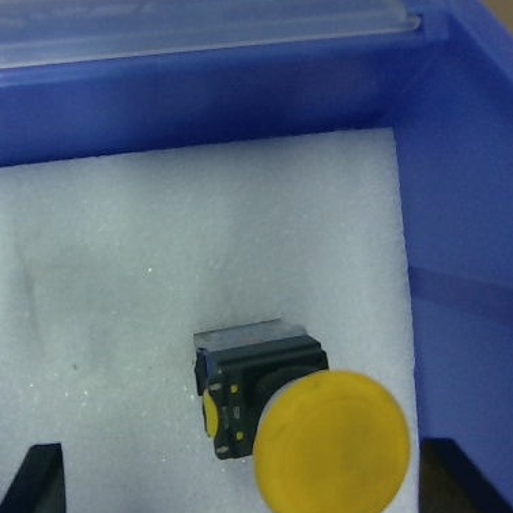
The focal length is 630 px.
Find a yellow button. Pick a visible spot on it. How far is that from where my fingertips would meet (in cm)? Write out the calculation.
Where the fingertips would meet: pixel (237, 462), depth: about 16.0 cm
Yellow button: pixel (331, 444), depth: about 14.2 cm
Ahead = object depth - fingertip depth = 14.2 - 16.0 = -1.8 cm
Right of the fingertips: about 2.0 cm
Down from the fingertips: about -1.1 cm
Distance = sqrt(ahead^2 + right^2 + down^2) = sqrt((-1.8)^2 + 2.0^2 + (-1.1)^2) = 2.9 cm
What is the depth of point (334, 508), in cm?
14.3
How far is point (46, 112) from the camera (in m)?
0.18
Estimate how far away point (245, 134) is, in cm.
21.4
